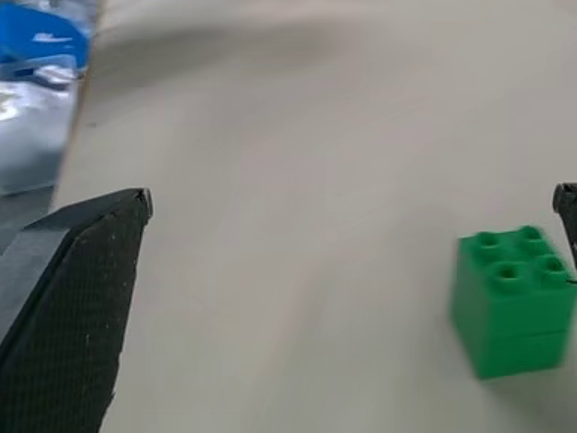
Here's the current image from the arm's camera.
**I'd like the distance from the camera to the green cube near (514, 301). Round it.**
about 18 centimetres

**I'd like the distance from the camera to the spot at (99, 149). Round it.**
about 34 centimetres

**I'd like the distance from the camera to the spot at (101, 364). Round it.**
about 8 centimetres

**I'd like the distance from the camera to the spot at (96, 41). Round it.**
about 45 centimetres

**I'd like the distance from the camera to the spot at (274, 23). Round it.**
about 46 centimetres

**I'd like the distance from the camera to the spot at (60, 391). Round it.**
about 7 centimetres

